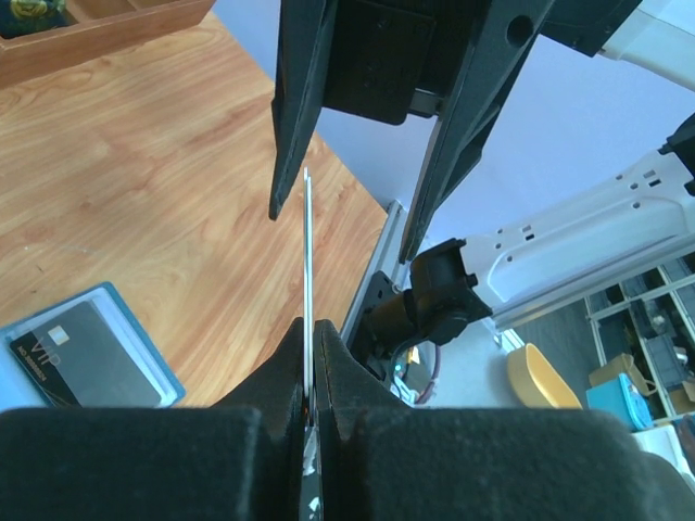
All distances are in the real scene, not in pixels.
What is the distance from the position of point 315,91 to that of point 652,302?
546.7 centimetres

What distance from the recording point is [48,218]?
13.03 inches

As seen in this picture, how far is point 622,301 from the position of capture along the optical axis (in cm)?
495.0

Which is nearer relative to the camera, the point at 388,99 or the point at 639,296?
the point at 388,99

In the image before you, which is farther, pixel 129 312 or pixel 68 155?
pixel 68 155

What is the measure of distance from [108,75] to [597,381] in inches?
172.84

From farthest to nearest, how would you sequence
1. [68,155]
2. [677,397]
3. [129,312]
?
[677,397] → [68,155] → [129,312]

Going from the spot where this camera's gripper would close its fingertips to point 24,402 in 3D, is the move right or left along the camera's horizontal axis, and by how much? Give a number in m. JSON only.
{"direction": "left", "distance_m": 0.176}

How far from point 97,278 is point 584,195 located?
16.51 inches

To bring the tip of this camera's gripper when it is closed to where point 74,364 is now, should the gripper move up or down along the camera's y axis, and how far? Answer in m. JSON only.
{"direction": "down", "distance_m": 0.045}

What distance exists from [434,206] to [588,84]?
62.1 cm

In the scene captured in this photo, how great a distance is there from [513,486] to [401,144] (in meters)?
0.773

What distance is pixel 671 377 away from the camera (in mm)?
4053

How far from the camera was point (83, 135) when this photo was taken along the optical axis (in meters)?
0.389

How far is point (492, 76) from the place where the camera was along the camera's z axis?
0.155m

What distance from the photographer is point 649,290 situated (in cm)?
481.1

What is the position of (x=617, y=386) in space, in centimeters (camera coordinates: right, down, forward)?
(202.5, 95.4, 363.4)

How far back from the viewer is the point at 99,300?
31.2 cm

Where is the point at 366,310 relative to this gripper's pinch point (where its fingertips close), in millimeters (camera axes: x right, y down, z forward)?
(33, 41, 424)

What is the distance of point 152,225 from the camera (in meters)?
0.400

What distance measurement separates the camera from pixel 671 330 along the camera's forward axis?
4.422 metres

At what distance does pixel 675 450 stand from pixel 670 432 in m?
0.174

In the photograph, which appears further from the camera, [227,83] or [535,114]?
[535,114]

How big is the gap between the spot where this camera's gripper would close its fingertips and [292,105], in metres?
0.072

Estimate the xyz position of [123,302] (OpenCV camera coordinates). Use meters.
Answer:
(-0.166, 0.031, 0.335)

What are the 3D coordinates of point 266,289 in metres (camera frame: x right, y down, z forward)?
(-0.082, 0.029, 0.470)

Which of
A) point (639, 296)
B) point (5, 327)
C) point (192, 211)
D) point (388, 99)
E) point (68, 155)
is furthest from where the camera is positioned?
point (639, 296)
